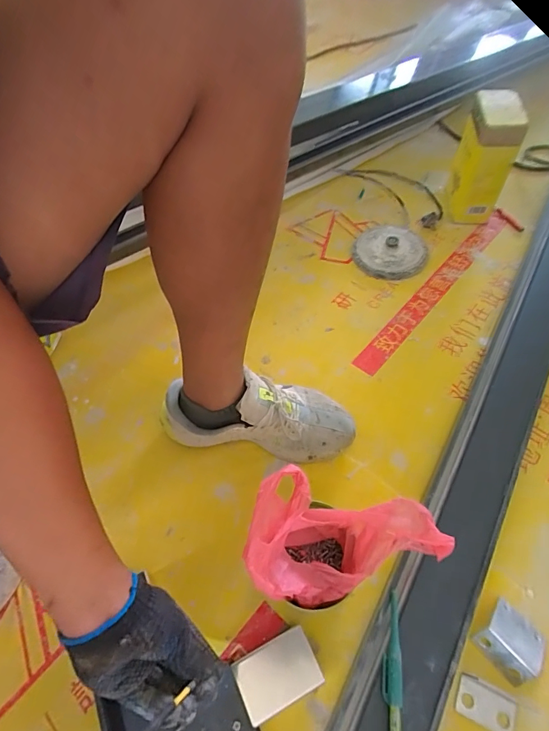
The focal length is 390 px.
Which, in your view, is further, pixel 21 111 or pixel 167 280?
pixel 167 280

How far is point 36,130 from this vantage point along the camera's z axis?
0.811ft

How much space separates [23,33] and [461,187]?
74.0 cm

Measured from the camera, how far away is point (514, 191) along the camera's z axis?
843 millimetres

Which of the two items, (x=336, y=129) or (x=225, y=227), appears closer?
(x=225, y=227)

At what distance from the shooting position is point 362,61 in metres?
1.064

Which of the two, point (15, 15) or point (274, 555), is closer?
point (15, 15)

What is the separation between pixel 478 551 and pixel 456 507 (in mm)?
56

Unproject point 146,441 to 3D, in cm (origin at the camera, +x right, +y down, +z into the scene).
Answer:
(-20.4, 12.1, 62.8)

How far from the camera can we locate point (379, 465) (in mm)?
579

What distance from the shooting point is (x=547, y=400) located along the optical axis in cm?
60.2

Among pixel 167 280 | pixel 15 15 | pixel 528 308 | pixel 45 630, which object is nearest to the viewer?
pixel 15 15

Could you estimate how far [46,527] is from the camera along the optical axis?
0.311m

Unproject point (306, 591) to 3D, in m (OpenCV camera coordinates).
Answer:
(0.035, 0.245, 0.426)

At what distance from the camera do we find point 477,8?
915mm

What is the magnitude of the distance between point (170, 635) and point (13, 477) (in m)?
0.199

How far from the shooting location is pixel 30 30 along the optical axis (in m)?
0.217

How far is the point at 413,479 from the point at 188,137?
19.87 inches

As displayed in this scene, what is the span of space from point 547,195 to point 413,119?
0.308 meters

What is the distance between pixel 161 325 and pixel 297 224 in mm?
380

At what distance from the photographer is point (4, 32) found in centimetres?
22.1

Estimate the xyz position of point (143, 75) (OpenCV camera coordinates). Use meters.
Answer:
(-0.076, -0.170, 0.230)

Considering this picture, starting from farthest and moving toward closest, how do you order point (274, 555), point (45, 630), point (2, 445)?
point (45, 630), point (274, 555), point (2, 445)
